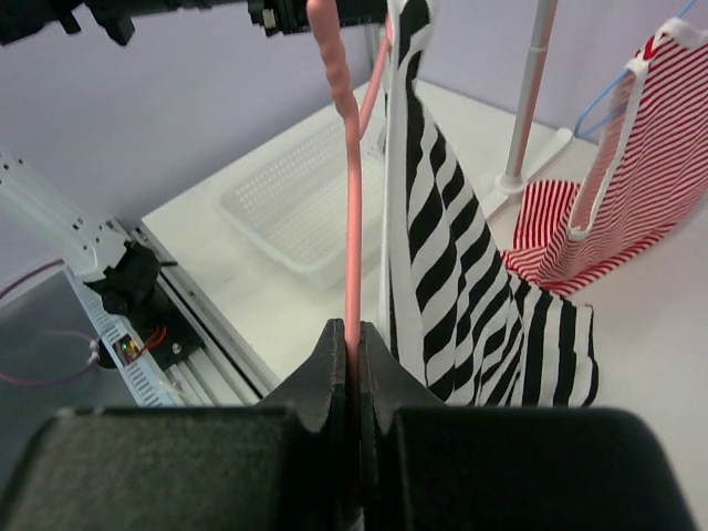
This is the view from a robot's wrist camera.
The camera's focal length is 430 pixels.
Seen from the camera, pixel [53, 331] lies at a depth of 703 mm.
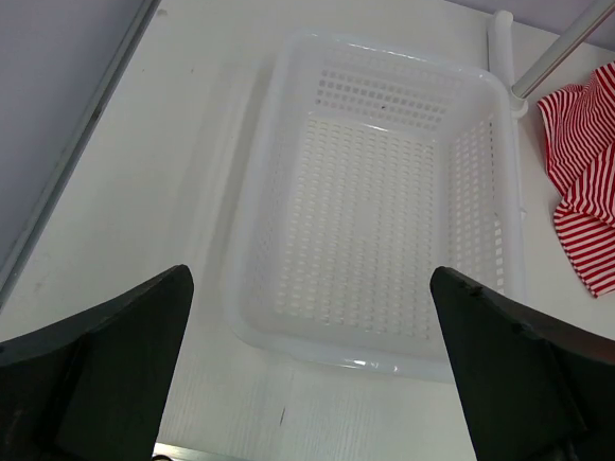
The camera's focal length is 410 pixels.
Seen from the camera, pixel [262, 169] lies at a depth of 381 mm.
